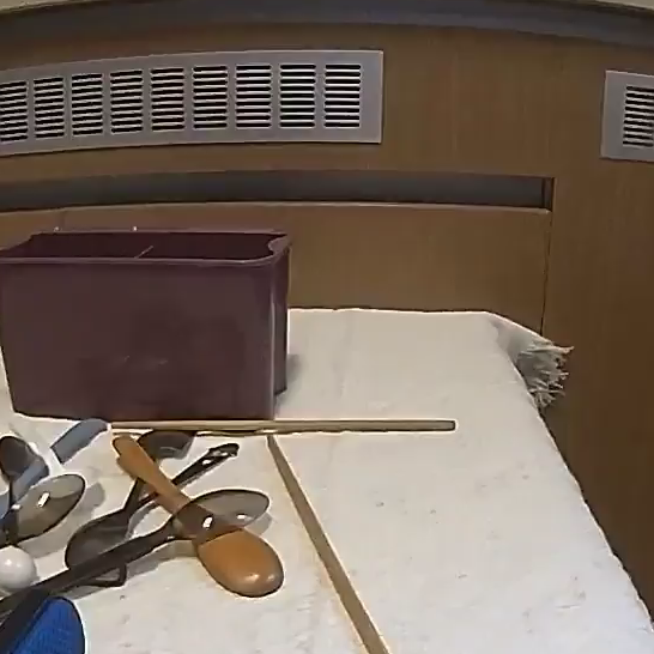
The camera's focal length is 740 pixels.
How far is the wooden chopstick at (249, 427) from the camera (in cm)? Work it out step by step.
Physical size ≈ 20.5 cm
Opposite edges: (114, 427), (455, 427)
Size in the image = 455 - 114 = 341 px
Distance from the camera = focal length * physical size / size in the image = 740 * 20.5 / 341 = 44.5 cm
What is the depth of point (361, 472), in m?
0.39
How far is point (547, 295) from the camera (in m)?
0.66
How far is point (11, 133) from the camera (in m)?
0.58
